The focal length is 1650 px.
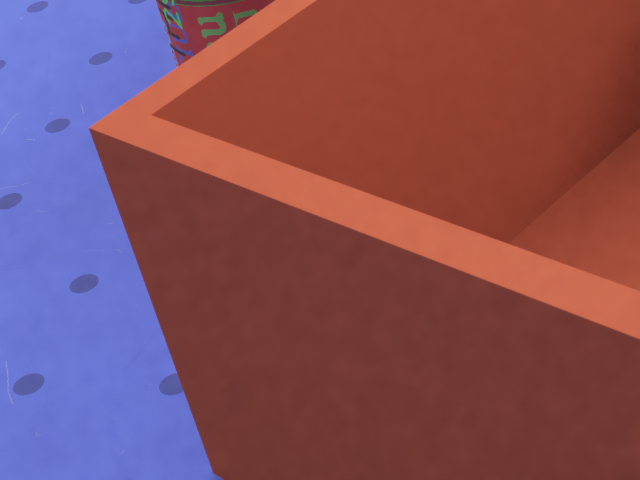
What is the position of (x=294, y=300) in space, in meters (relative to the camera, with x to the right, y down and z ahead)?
(-0.006, 0.014, 0.382)

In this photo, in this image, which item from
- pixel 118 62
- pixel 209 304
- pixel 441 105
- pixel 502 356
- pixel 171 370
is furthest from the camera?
pixel 118 62

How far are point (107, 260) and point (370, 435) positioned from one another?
0.205 meters

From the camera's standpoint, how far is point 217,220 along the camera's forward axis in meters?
0.387

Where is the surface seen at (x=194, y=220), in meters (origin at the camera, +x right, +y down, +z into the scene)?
(-0.030, -0.005, 0.395)

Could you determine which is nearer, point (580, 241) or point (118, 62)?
point (580, 241)

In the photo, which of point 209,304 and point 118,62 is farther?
point 118,62

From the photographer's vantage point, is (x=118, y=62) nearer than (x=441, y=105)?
No

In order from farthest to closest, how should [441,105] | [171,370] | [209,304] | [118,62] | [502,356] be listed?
[118,62], [171,370], [441,105], [209,304], [502,356]

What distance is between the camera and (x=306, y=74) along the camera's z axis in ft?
1.442

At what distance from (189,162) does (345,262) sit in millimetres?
50

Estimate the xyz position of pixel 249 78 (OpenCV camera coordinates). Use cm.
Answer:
(-1.8, -4.2, 42.5)

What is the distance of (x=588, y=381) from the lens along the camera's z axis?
0.317 m

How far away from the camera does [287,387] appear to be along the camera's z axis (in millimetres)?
410

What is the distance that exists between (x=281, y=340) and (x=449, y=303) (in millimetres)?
72

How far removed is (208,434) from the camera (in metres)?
0.461

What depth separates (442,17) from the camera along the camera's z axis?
472 millimetres

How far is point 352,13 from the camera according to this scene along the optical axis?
44.5cm

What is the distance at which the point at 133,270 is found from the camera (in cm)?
56.7

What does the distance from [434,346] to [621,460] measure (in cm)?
4.8

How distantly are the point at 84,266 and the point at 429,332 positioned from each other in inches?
9.87

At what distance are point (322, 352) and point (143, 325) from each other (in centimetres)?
16.4

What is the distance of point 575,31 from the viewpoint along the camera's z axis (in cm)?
52.0
